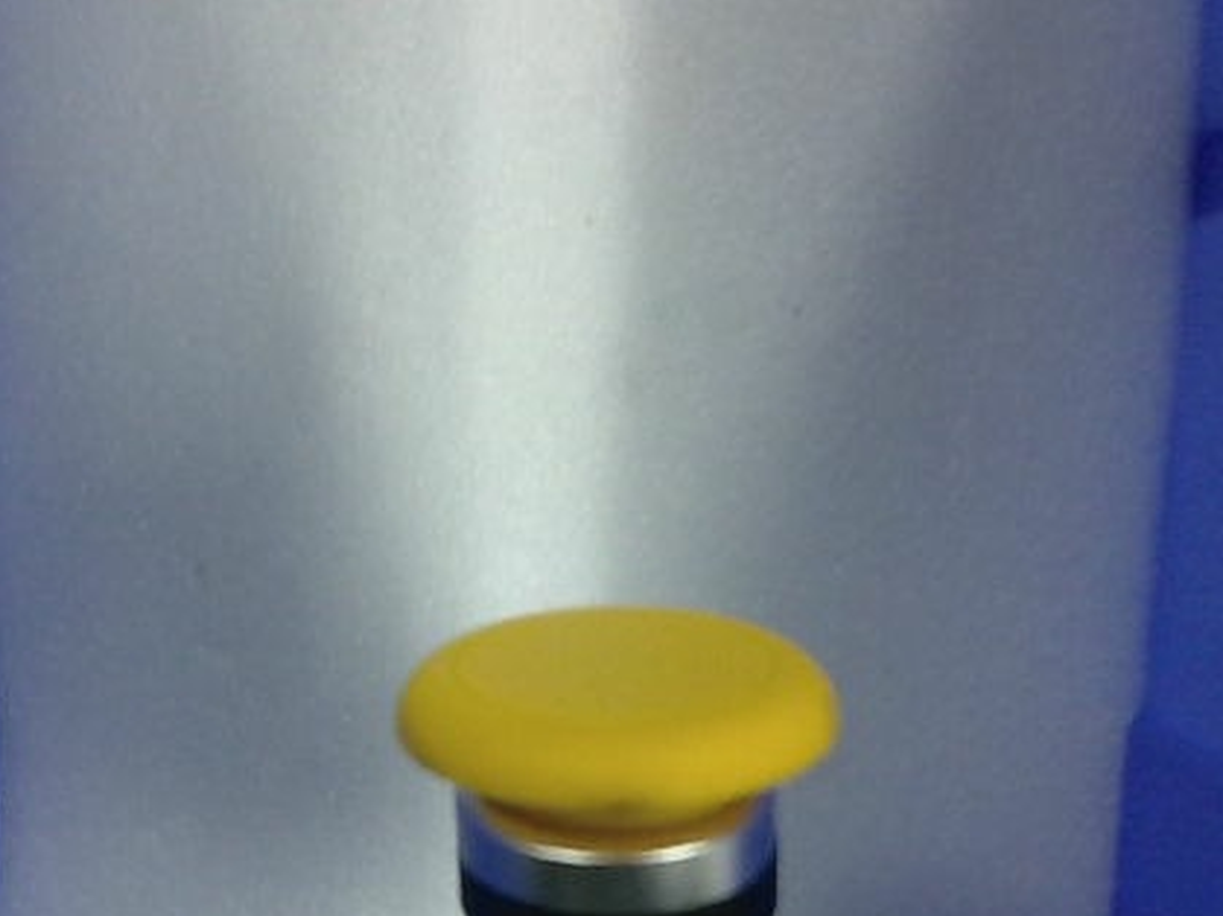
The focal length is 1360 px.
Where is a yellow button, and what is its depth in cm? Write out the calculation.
Pixel: (591, 719)
Opposite edges: (401, 717), (839, 717)
Apparent size = 839 - 401 = 438 px
Real size ≈ 4.4 cm
Depth = focal length * real size / apparent size = 1360 * 4.4 / 438 = 13.7 cm
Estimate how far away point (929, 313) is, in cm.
19.3
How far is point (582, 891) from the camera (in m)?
0.12
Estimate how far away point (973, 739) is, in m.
0.20
